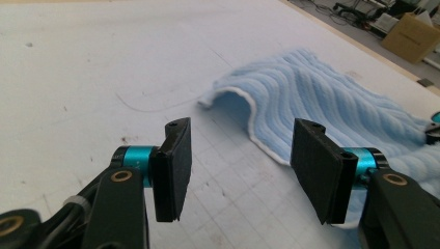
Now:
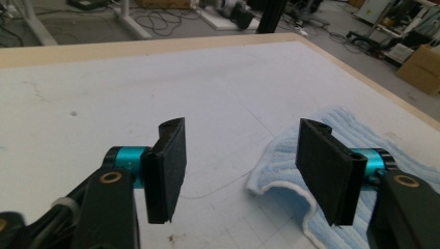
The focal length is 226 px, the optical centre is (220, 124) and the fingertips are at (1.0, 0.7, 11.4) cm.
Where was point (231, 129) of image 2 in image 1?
[192, 62]
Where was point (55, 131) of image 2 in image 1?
[11, 57]
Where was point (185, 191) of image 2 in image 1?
[141, 107]
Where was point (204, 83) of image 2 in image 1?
[169, 26]
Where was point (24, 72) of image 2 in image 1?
out of view
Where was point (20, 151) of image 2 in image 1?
out of view
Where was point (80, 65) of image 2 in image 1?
[37, 6]
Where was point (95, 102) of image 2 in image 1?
[53, 36]
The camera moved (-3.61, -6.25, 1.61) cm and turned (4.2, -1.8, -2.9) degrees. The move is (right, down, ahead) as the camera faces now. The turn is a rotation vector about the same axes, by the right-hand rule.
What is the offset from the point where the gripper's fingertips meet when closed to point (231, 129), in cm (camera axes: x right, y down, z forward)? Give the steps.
Match in image 1: (192, 62)
Lens distortion: small
Without the rotation = (192, 62) rotated by (-4.2, 1.8, 2.9) degrees = (202, 79)
Disparity in y = 79 - 129 = -50 px
Pixels from centre = 79 - 124 = -45 px
Depth = (focal length * move down - pixels from centre * move ahead) / disparity = (226 * (-6.25) - (-45) * 1.61) / (-50) = (-1412.5 - (-72.45)) / (-50) = -1340.05 / (-50) = 26.8 cm
Right of the camera = (x - centre x) * depth / focal length = (231 - 220) * 26.8 / 226 = 1.3 cm
Down from the camera = (y - centre y) * depth / focal length = (129 - 124) * 26.8 / 226 = 0.6 cm
Offset = (right, down, depth) - fingertips = (1.3, 0.6, 26.8) - (1.0, 0.7, 11.4) = (0.3, -0.1, 15.4) cm
Between the fingers? no
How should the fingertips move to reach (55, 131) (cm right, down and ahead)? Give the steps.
Match in image 1: (11, 57)
Lens distortion: small
Without the rotation = (11, 57) rotated by (-4.2, 1.8, 2.9) degrees = (31, 66)
Disparity in y = 66 - 131 = -65 px
Pixels from centre = 66 - 124 = -58 px
Depth = (focal length * move down - pixels from centre * move ahead) / disparity = (226 * (-6.25) - (-58) * 1.61) / (-65) = (-1412.5 - (-93.38)) / (-65) = -1319.12 / (-65) = 20.3 cm
Right of the camera: about -15.0 cm
Down from the camera: about 0.6 cm
Offset = (right, down, depth) - fingertips = (-15.0, 0.6, 20.3) - (1.0, 0.7, 11.4) = (-16.0, -0.1, 8.9) cm
Between the fingers? no
